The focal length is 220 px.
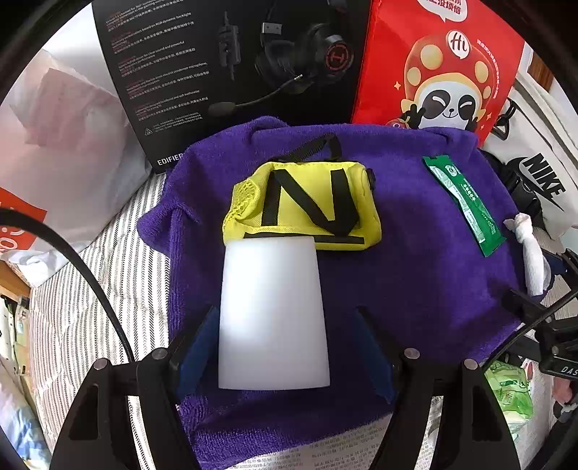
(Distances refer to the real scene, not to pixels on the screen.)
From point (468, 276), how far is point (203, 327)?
201mm

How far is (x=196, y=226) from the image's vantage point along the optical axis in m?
0.138

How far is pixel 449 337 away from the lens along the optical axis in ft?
0.393

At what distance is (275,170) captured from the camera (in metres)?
0.161

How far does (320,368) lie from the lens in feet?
0.288

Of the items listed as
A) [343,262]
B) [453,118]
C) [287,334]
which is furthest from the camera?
[453,118]

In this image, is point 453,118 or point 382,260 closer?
point 382,260

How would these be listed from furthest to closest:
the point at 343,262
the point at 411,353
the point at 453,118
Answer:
the point at 453,118
the point at 343,262
the point at 411,353

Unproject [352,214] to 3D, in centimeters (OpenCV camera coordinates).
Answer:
(4.4, -2.4, 14.0)

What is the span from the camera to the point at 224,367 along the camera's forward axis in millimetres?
87

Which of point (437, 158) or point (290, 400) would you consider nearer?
point (290, 400)

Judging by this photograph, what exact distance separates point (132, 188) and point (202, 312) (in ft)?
0.554

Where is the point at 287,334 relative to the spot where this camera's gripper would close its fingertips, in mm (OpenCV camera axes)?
(1, 3, -35)

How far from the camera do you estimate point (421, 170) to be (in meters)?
0.193

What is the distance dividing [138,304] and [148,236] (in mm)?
58

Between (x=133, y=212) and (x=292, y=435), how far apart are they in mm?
220

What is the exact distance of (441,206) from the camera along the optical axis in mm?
173

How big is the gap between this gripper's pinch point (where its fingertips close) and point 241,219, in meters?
0.063

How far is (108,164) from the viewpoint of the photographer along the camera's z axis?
0.462ft

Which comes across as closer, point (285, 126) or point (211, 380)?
point (211, 380)

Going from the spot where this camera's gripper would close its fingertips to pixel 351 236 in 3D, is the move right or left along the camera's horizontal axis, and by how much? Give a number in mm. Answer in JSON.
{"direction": "right", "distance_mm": 42}

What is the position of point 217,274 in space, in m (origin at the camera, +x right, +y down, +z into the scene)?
(-0.044, 0.015, 0.140)

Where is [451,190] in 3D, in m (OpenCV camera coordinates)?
(0.172, -0.063, 0.177)

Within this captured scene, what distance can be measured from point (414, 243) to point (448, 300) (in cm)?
5.4

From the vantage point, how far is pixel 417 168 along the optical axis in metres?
0.193

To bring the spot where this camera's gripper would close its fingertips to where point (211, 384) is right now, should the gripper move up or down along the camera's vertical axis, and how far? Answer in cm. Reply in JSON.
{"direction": "down", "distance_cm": 3.0}

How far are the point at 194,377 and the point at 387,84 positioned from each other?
0.834 feet
